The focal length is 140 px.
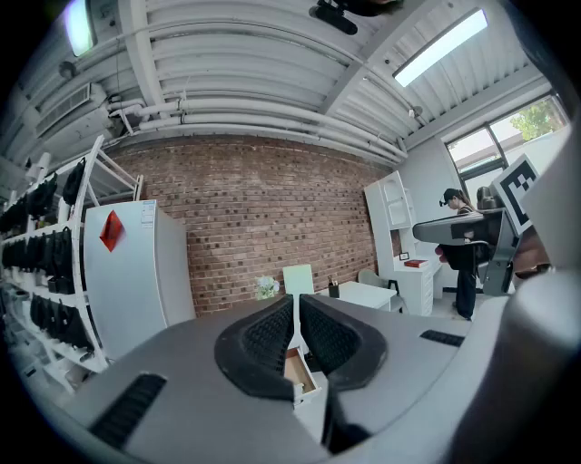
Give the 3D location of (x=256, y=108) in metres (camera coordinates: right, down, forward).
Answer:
(-0.336, -1.115, 0.999)

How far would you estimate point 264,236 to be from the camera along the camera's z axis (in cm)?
126.4

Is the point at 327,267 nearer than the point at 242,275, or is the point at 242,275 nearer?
the point at 242,275

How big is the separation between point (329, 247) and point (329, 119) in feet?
4.83

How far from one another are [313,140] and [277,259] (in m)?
1.59

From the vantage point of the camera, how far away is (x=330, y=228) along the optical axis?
1570 millimetres

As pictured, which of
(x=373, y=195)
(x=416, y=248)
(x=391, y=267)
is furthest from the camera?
(x=416, y=248)

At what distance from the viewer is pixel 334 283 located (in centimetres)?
113.3

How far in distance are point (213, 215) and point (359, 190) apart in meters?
1.91

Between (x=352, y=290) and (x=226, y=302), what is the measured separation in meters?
1.17

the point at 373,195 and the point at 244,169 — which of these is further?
the point at 373,195

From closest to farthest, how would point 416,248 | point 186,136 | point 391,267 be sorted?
point 186,136 < point 391,267 < point 416,248

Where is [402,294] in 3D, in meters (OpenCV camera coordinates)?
(1.357, 0.818, 1.346)

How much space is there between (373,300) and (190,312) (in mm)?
1397

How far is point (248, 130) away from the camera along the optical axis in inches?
51.34

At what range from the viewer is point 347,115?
1.57m

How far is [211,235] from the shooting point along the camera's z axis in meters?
1.09

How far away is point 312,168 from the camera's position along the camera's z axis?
63.79 inches

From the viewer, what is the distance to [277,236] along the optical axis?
1309mm

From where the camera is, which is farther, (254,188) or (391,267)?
(391,267)

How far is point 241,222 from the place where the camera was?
3.933 feet

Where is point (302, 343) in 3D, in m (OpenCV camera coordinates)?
(0.058, 0.695, 0.689)

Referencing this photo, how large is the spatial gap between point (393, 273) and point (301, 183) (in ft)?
5.28
